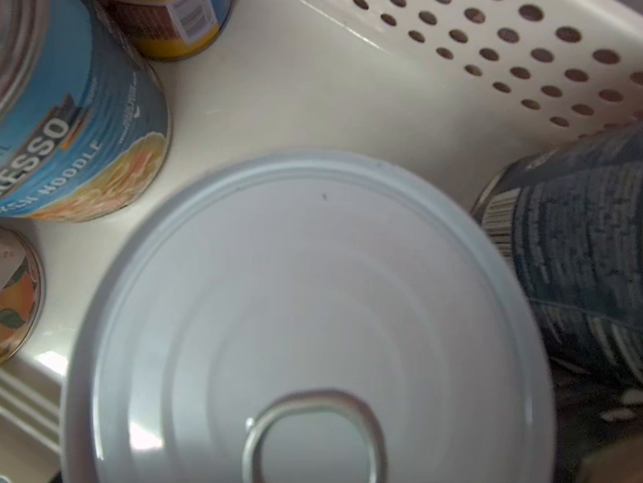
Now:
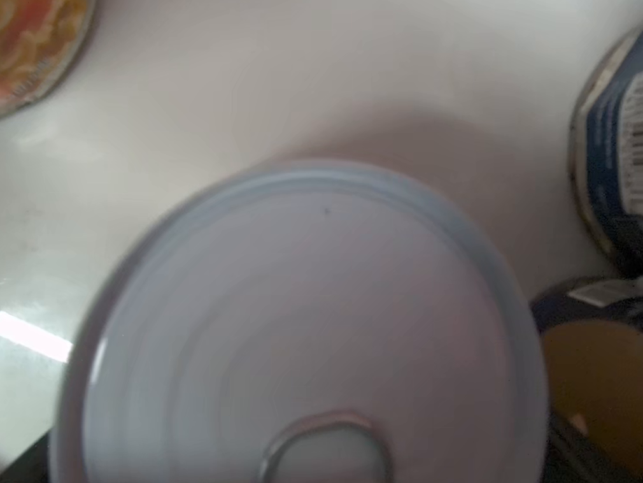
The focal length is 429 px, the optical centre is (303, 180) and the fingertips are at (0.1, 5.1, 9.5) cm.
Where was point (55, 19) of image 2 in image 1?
[146, 164]
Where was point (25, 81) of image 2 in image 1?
[127, 195]
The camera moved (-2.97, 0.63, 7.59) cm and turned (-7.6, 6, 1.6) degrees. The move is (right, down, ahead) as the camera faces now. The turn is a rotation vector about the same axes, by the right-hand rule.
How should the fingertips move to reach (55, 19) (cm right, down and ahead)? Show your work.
In image 1: (146, 164)
Lens distortion: small, but non-square pixels can throw off triangulation
Depth by eye ≈ 9.9 cm
Right of the camera ≈ -5.7 cm
Down from the camera ≈ -3.5 cm
Offset = (right, down, depth) - fingertips = (-5.7, -3.5, 9.9) - (0.1, 5.1, 9.5) = (-5.8, -8.6, 0.4) cm
Between the fingers? no
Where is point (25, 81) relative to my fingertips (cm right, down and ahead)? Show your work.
In image 1: (127, 195)
Lens distortion: small, but non-square pixels can throw off triangulation
Depth by eye ≈ 10.4 cm
Right of the camera ≈ -6.7 cm
Down from the camera ≈ -2.2 cm
Offset = (right, down, depth) - fingertips = (-6.7, -2.2, 10.4) - (0.1, 5.1, 9.5) = (-6.8, -7.3, 0.9) cm
Between the fingers? no
